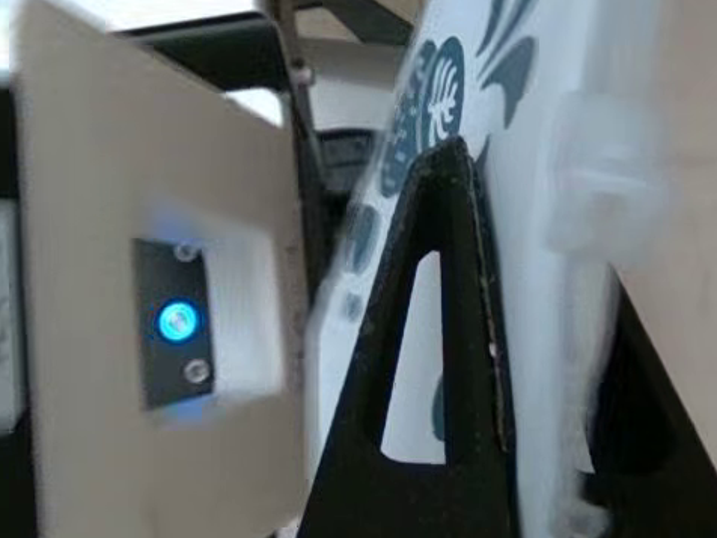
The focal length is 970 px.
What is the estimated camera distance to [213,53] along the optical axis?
442 millimetres

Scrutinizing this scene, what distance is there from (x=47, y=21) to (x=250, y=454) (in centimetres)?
16.3

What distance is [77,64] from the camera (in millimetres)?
220

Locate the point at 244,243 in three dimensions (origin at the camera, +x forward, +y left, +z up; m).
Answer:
(0.377, 0.044, 0.011)

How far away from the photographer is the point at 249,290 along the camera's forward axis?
0.390 metres

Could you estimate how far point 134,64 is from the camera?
253 mm

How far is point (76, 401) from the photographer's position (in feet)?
0.666

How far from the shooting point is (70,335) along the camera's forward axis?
204mm

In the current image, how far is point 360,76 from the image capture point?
852mm

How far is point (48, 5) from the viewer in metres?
0.212

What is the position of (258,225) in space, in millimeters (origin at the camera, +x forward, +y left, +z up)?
(367, 38, 17)

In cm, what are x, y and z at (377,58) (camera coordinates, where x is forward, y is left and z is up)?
(86.2, -1.6, 19.1)

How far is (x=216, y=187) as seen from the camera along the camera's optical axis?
31.7 cm
